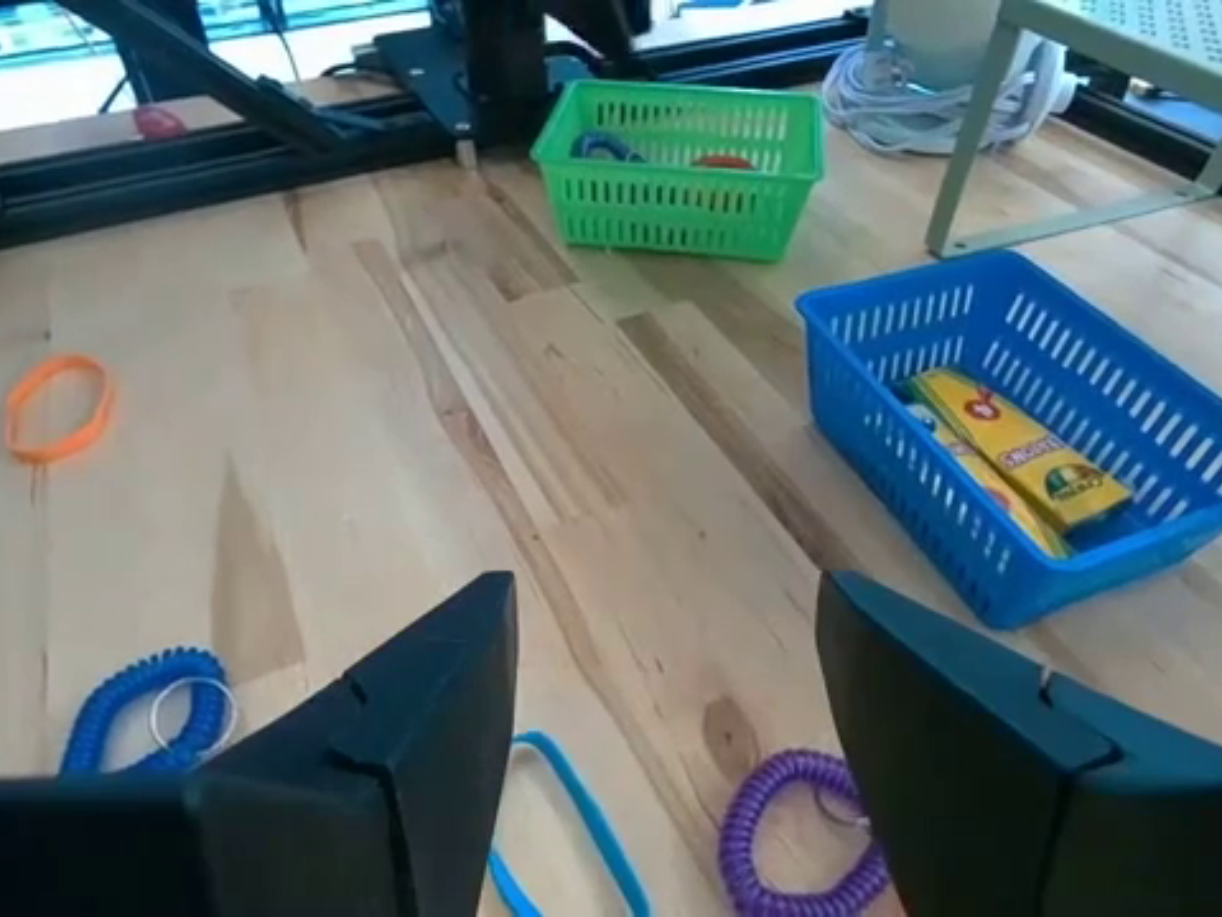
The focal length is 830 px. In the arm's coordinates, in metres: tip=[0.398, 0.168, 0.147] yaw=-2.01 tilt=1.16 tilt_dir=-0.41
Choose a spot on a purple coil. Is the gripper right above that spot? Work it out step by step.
Purple coil: pixel (808, 821)
Where the gripper would land: below the picture
Error right in the picture: about 0.038 m
Error up in the picture: about 0.034 m
Picture right, in the arm's axes = (cos(yaw), sin(yaw)) = (cos(-2.01), sin(-2.01)) = (-0.425, -0.905)
Picture up, in the arm's axes = (-sin(yaw), cos(yaw)) = (0.905, -0.425)
Move = error right * picture right + error up * picture up = 0.038 * (-0.425, -0.905) + 0.034 * (0.905, -0.425) = (0.015, -0.049) m
New position = tip + move = (0.398, 0.168) + (0.015, -0.049) = (0.413, 0.119) m
Distance to move = sqrt(0.015^2 + (-0.049)^2) = 0.051 m
Lined up (within 0.02 m)? 0.051 >= 0.02, so no
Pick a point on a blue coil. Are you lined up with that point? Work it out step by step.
Blue coil: pixel (148, 709)
Where the gripper would land: below the picture
Error right in the picture: about -0.172 m
Error up in the picture: about 0.070 m
Picture right, in the arm's axes = (cos(yaw), sin(yaw)) = (cos(-2.01), sin(-2.01)) = (-0.425, -0.905)
Picture up, in the arm's axes = (-sin(yaw), cos(yaw)) = (0.905, -0.425)
Move = error right * picture right + error up * picture up = -0.172 * (-0.425, -0.905) + 0.070 * (0.905, -0.425) = (0.136, 0.126) m
New position = tip + move = (0.398, 0.168) + (0.136, 0.126) = (0.534, 0.294) m
Distance to move = sqrt(0.136^2 + 0.126^2) = 0.185 m
Lined up (within 0.02 m)? 0.185 >= 0.02, so no
